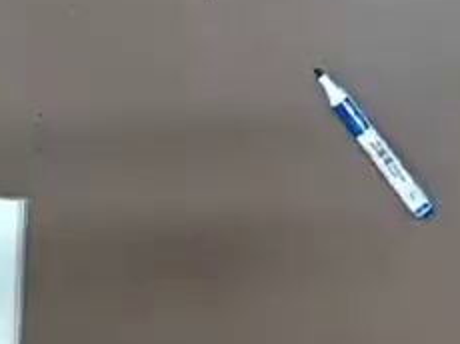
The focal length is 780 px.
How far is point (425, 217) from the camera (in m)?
0.579
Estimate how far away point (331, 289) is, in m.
0.583
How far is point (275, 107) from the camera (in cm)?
57.0
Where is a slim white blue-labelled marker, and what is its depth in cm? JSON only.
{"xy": [343, 105], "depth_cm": 56.3}
